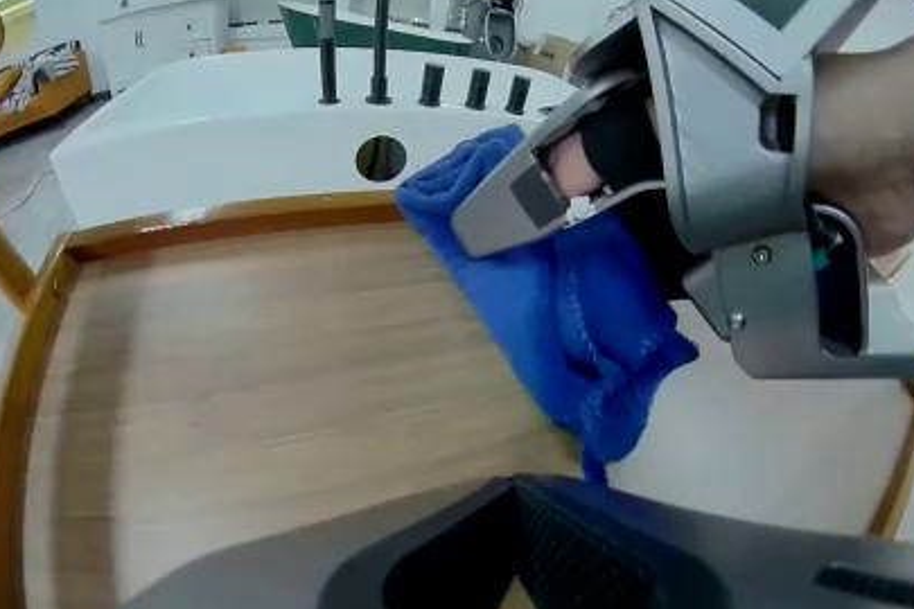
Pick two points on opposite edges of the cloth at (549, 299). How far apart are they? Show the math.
Real size ≈ 7.6 cm
Edges: (492, 339), (635, 240)
Size in the image = √((635 - 492)² + (339 - 240)²) = 174 px
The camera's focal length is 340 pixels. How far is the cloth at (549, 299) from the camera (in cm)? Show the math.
Depth = focal length × real size / size in the image = 340 × 7.6 / 174 = 14.9 cm
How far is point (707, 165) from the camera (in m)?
0.077
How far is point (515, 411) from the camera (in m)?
0.136
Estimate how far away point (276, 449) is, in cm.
10.1
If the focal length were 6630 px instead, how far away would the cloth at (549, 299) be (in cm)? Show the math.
Depth = focal length × real size / size in the image = 6630 × 7.6 / 174 = 289.6 cm
